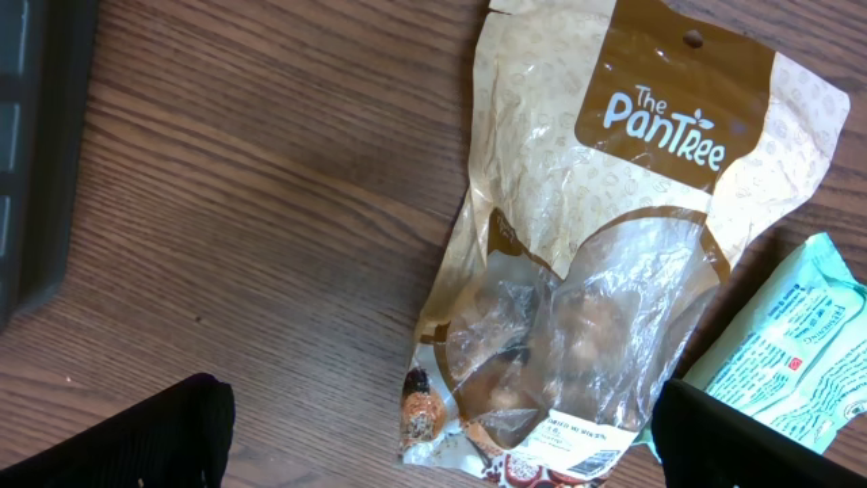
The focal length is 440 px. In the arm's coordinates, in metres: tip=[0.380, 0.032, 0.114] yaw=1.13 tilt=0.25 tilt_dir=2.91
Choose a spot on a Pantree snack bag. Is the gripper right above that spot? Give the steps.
Pantree snack bag: pixel (657, 128)
Where the gripper would land: (445, 264)
Offset right in the picture: about 0.076 m
Offset up in the picture: about 0.061 m
Picture right, in the arm's axes = (cos(yaw), sin(yaw)) = (cos(1.13), sin(1.13)) = (0.427, 0.904)
Picture up, in the arm's axes = (-sin(yaw), cos(yaw)) = (-0.904, 0.427)
Move = offset right * picture right + offset up * picture up = 0.076 * (0.427, 0.904) + 0.061 * (-0.904, 0.427) = (-0.023, 0.095) m
Target = tip + move = (0.380, 0.032) + (-0.023, 0.095) = (0.357, 0.127) m
Distance to move = sqrt((-0.023)^2 + 0.095^2) = 0.098 m
Lined up (within 0.02 m)? 0.098 >= 0.02, so no
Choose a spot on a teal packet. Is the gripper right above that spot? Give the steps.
Teal packet: pixel (780, 368)
Where the gripper would land: (445, 264)
Offset right in the picture: about 0.145 m
Offset up in the picture: about -0.036 m
Picture right, in the arm's axes = (cos(yaw), sin(yaw)) = (cos(1.13), sin(1.13)) = (0.427, 0.904)
Picture up, in the arm's axes = (-sin(yaw), cos(yaw)) = (-0.904, 0.427)
Move = offset right * picture right + offset up * picture up = 0.145 * (0.427, 0.904) + (-0.036) * (-0.904, 0.427) = (0.094, 0.116) m
Target = tip + move = (0.380, 0.032) + (0.094, 0.116) = (0.474, 0.148) m
Distance to move = sqrt(0.094^2 + 0.116^2) = 0.149 m
Lined up (within 0.02 m)? 0.149 >= 0.02, so no
